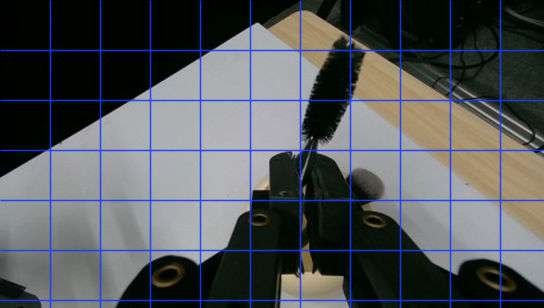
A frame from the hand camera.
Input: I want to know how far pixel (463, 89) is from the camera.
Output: 1.215 m
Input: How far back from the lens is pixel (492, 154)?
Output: 0.328 m
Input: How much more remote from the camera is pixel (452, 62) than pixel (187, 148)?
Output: 0.904 m
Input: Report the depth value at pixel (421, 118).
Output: 0.370 m
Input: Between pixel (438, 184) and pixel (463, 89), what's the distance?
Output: 1.174 m
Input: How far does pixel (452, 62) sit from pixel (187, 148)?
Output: 1.381 m
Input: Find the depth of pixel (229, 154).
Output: 0.368 m
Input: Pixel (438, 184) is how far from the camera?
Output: 0.301 m
